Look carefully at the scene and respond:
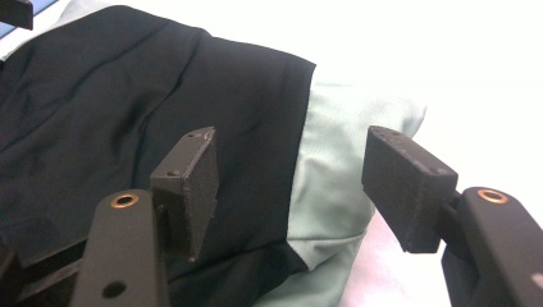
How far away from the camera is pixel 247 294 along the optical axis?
13.3cm

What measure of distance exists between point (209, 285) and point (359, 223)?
7.9 cm

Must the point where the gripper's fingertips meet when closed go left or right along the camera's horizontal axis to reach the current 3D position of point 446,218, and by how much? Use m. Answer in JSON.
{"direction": "right", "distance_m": 0.036}

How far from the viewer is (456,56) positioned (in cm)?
20.3

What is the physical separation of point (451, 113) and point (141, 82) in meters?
0.23

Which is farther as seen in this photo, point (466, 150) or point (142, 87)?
point (142, 87)

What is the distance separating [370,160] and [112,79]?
0.21 m

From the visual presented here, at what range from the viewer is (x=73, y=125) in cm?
21.0

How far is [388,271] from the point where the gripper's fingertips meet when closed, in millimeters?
76

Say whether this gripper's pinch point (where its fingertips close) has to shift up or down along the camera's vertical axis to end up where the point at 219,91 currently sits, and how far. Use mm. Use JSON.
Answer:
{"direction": "up", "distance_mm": 53}

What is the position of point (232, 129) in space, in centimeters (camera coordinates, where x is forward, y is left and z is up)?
(17.6, 2.4, 1.6)

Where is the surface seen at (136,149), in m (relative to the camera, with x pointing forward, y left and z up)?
(0.194, 0.094, 0.004)

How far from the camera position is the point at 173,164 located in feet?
0.26

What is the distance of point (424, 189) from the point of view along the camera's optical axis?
0.07 meters

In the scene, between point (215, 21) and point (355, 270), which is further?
point (215, 21)

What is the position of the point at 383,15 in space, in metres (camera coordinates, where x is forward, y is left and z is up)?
(0.238, -0.098, 0.120)

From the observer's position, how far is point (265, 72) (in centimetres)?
19.0

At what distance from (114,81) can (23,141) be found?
76 mm

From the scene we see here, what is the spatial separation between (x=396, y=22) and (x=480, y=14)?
65mm

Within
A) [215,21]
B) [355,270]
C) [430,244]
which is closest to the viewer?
[430,244]

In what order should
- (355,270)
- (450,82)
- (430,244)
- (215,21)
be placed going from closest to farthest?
1. (430,244)
2. (355,270)
3. (450,82)
4. (215,21)

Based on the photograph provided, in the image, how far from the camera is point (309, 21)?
25.3cm

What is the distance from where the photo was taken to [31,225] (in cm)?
18.0

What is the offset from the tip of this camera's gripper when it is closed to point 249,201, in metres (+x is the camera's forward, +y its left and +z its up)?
(0.037, 0.020, -0.017)

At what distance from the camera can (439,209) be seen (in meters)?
0.07

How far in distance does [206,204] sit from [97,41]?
209mm

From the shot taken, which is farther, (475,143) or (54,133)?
(54,133)
